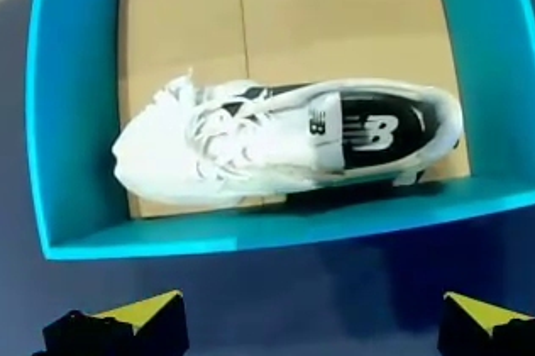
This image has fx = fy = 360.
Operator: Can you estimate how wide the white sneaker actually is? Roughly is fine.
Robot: Approx. 0.07 m
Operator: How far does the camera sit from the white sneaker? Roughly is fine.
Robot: Approx. 0.25 m
